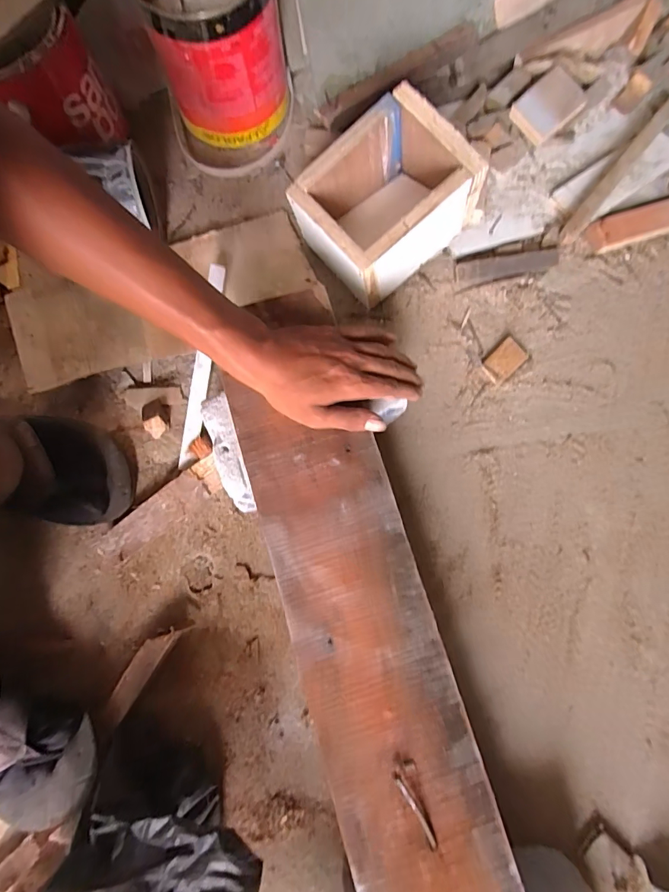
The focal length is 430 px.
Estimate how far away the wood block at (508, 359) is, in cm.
49.8
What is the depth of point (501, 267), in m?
0.505
